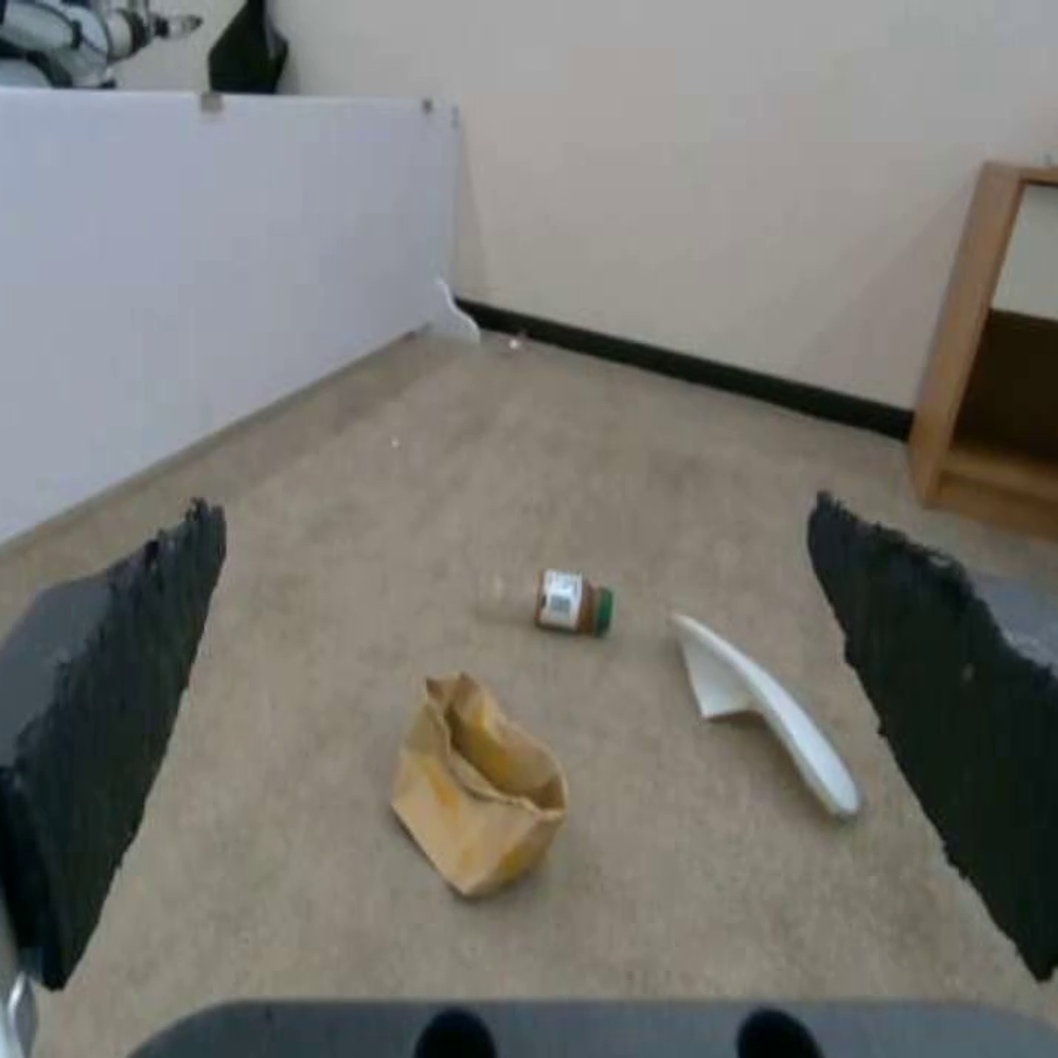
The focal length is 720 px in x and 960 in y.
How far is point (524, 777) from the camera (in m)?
0.64
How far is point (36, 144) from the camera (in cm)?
85.1
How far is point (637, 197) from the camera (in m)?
1.67
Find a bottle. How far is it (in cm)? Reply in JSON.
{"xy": [563, 604], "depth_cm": 88.2}
